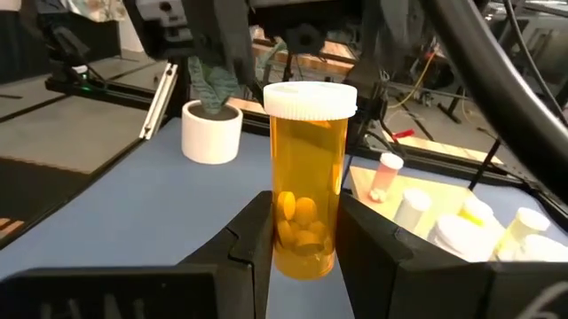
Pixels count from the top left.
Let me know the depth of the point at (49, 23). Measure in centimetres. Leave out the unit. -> 50.8
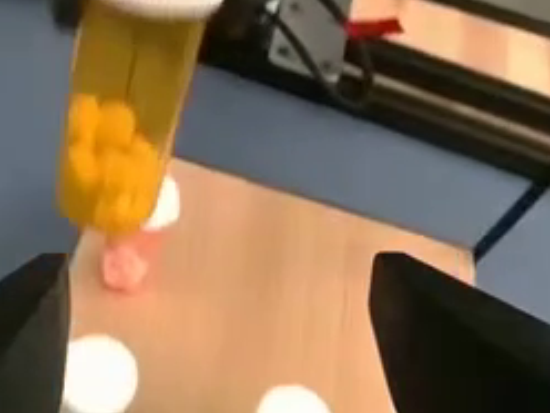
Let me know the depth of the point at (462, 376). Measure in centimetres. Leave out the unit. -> 8.7
